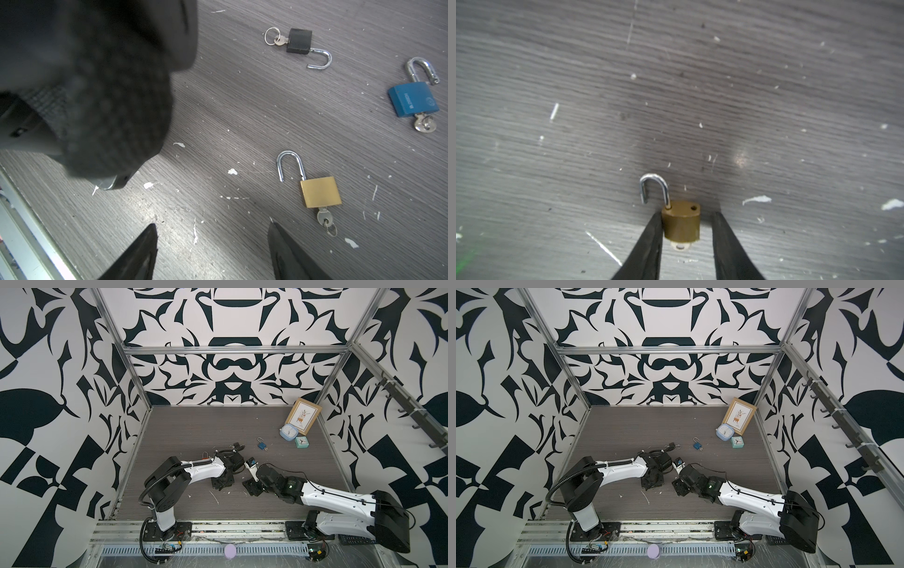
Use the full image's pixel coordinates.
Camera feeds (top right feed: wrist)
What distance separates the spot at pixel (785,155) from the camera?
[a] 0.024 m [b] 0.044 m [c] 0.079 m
c
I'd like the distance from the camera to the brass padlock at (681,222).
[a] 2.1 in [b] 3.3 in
b
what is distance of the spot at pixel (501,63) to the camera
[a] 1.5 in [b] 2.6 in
b
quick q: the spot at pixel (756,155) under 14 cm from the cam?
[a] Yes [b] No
a
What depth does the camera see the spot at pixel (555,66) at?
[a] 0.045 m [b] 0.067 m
b
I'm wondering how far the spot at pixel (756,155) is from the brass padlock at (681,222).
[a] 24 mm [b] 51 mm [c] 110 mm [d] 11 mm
b
